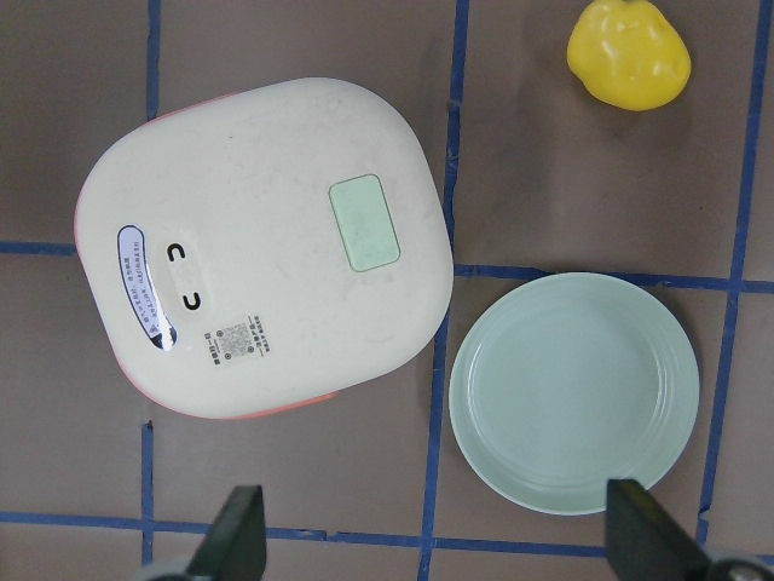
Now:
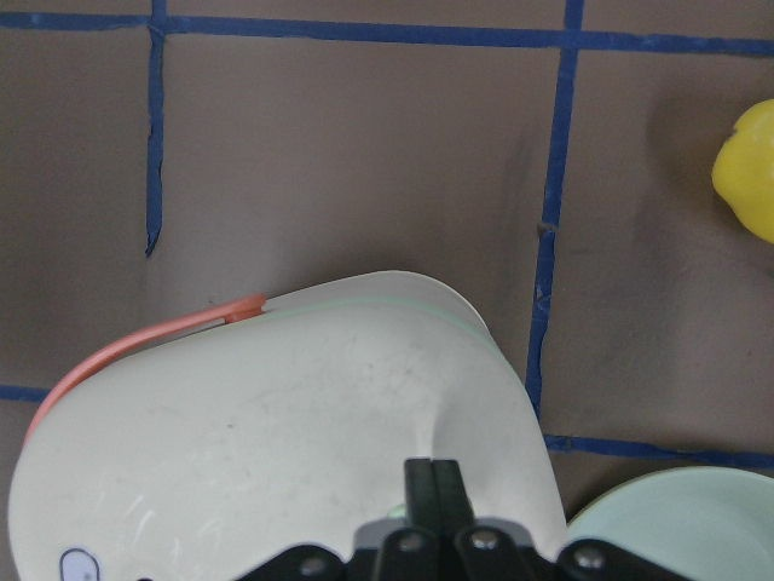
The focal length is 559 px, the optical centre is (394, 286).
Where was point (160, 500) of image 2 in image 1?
[185, 187]
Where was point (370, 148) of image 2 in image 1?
[321, 44]
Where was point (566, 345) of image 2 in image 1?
[471, 193]
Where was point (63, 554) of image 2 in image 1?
[120, 230]
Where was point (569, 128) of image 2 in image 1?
[467, 29]
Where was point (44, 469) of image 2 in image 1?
[107, 175]
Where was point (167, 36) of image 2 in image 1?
out of view
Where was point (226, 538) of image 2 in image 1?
[228, 209]
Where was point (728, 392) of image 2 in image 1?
[590, 226]
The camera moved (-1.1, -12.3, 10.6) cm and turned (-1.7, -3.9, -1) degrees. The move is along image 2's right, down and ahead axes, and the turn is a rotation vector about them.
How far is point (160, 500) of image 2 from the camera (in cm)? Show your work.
Same point in image 1: (185, 187)
Lens distortion: small
Without the rotation = (185, 187) rotated by (1.7, 3.9, 1) degrees = (228, 169)
Shift in y = 169 - 500 = -331 px
Pixels from centre = 169 - 286 = -117 px
Depth = (focal length × move down - pixels from centre × move ahead) / shift = (559 × (-12.3) - (-117) × 10.6) / (-331) = (-6875.7 - (-1240.2)) / (-331) = -5635.5 / (-331) = 17.0 cm
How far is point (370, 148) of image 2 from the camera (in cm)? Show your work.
Same point in image 1: (321, 44)
Lens distortion: small
Without the rotation = (321, 44) rotated by (1.7, 3.9, 1) degrees = (363, 25)
Shift in y = 25 - 148 = -123 px
Pixels from centre = 25 - 286 = -261 px
Depth = (focal length × move down - pixels from centre × move ahead) / shift = (559 × (-12.3) - (-261) × 10.6) / (-123) = (-6875.7 - (-2766.6)) / (-123) = -4109.1 / (-123) = 33.4 cm
